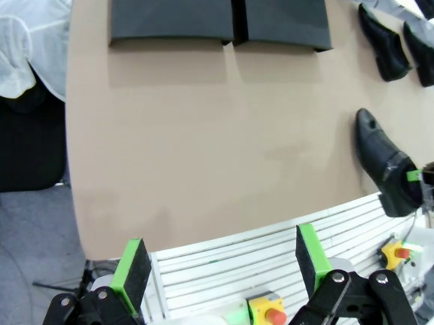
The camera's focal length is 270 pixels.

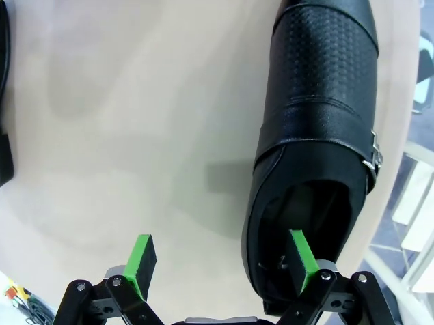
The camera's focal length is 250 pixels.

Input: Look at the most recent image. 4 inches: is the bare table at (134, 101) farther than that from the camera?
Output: yep
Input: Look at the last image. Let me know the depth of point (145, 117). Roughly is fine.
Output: 9 inches
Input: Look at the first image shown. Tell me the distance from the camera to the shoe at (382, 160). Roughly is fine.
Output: 20 inches
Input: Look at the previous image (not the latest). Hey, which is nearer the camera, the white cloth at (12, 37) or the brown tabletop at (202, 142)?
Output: the brown tabletop
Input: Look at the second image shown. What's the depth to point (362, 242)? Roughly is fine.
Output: 9 inches
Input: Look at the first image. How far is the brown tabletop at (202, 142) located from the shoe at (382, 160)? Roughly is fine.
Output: 15 inches
